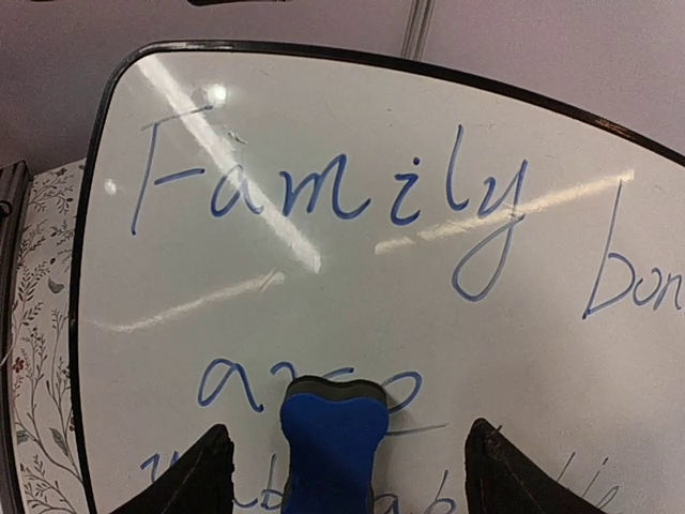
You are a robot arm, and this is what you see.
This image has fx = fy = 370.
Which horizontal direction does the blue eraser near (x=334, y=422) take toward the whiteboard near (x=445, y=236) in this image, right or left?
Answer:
right
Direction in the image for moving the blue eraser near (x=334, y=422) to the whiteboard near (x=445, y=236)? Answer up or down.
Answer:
up
